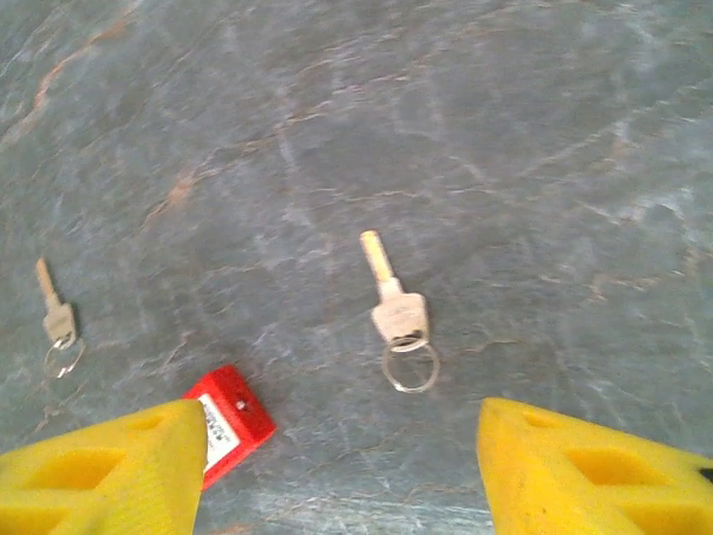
<question>If the key @ 58,321 stays put and the red padlock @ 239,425 is nudged so they separate, which way is the red padlock nudged, right or left, as the camera sees it?</question>
<answer>Right.</answer>
<question>Sliding the key @ 58,321 straight sideways in the image until it meets the red padlock, which direction would it travel: left or right?</question>
<answer>Right.</answer>
